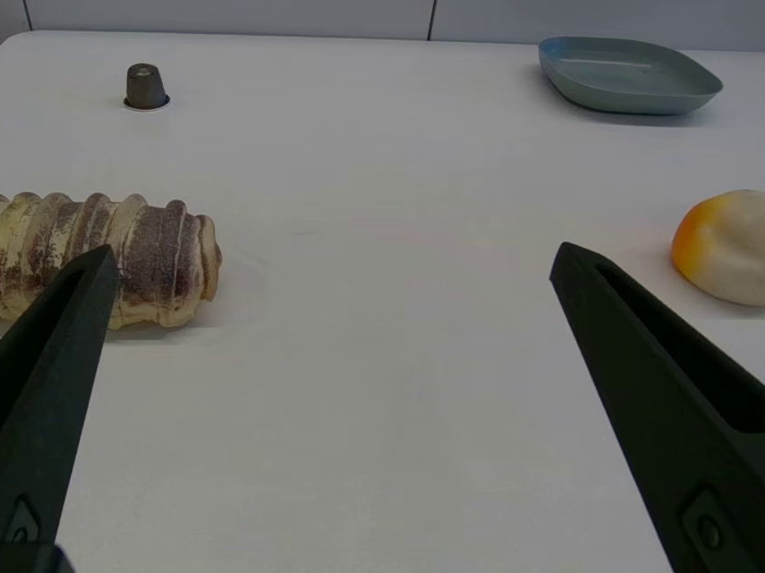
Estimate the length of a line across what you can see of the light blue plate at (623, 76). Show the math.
Actual size ≈ 14.2 cm
Edge pixels: (543, 70), (721, 83)
Apparent size = √((721 - 543)² + (83 - 70)²) = 178 px
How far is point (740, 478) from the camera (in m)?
0.07
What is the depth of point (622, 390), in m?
0.10
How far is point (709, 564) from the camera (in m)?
0.08
